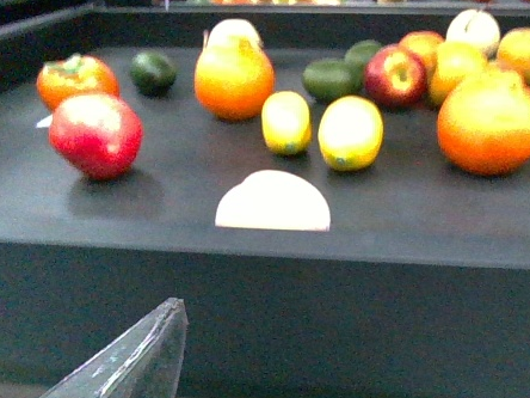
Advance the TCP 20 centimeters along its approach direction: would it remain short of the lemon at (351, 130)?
Yes
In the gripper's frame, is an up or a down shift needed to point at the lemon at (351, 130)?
Down
